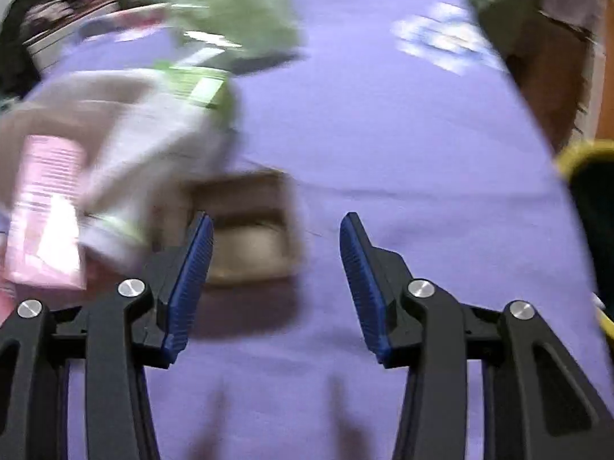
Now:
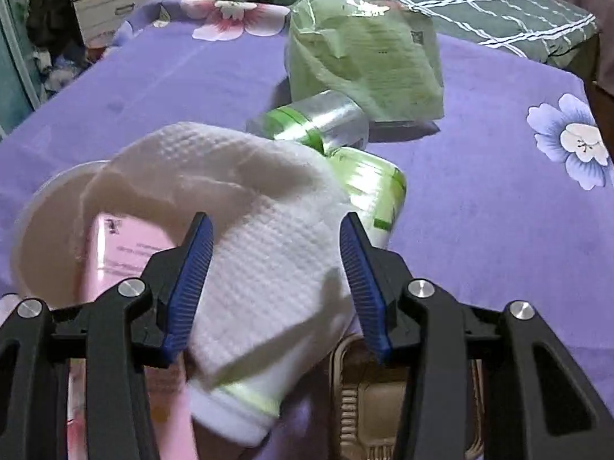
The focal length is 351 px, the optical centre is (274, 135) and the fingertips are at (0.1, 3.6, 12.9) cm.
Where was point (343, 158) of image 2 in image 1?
[187, 74]
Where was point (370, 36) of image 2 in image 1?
out of view
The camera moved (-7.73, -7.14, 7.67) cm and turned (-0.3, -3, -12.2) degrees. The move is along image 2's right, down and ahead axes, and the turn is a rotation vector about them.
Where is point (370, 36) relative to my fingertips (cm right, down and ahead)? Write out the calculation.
Same point in image 1: out of view, so can't triangulate
Depth ≈ 27.7 cm
Right of the camera ≈ 8.0 cm
Down from the camera ≈ -8.3 cm
From the fingertips = (right, down, depth) - fingertips = (8.0, -8.3, 27.7) - (0.1, 3.6, 12.9) = (7.9, -11.9, 14.8) cm
Would closing now pinch that exact spot? no
